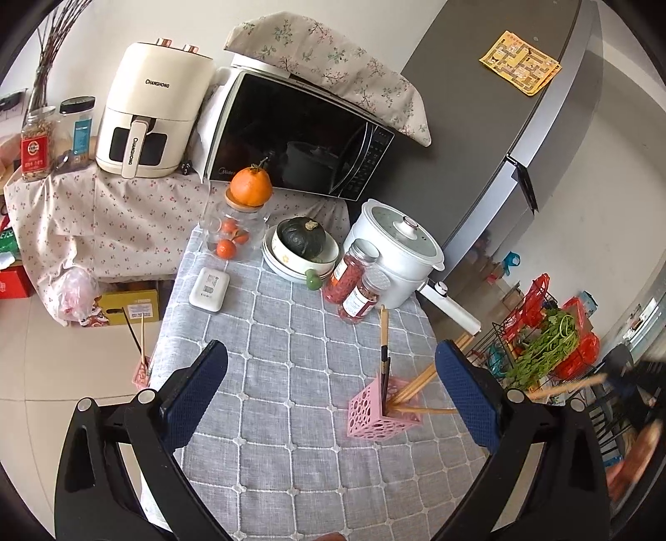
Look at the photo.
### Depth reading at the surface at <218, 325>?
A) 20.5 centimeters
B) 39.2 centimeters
B

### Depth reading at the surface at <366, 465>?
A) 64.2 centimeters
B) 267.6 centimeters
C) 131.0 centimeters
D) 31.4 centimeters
D

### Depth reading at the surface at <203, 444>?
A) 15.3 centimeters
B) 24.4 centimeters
B

